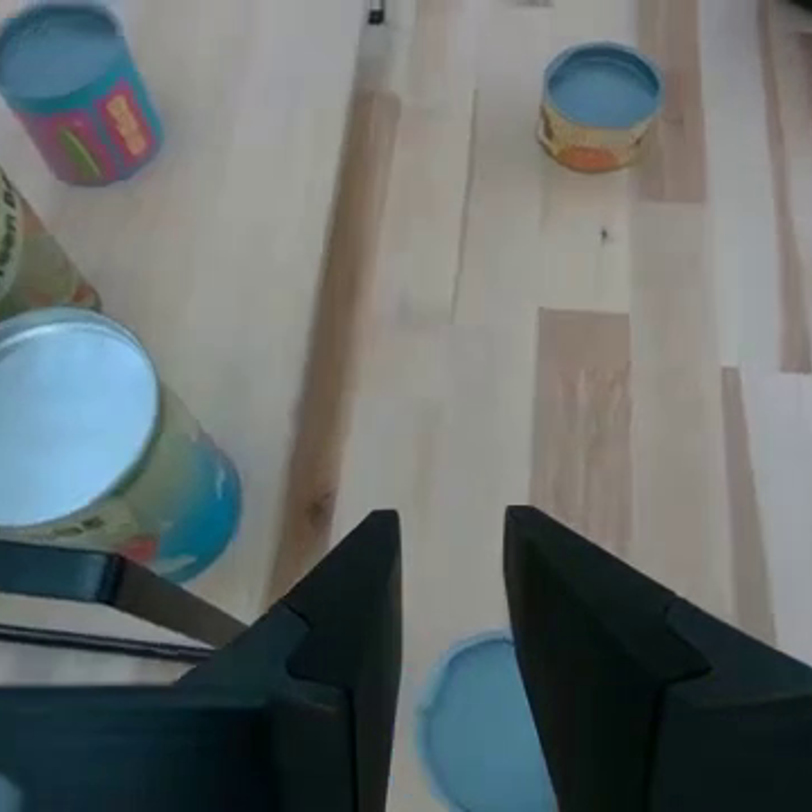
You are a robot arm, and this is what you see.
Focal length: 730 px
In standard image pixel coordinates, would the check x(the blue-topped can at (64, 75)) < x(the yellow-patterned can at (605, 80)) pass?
Yes.
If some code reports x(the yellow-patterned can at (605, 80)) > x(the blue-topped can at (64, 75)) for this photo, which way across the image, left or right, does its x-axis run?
Right.
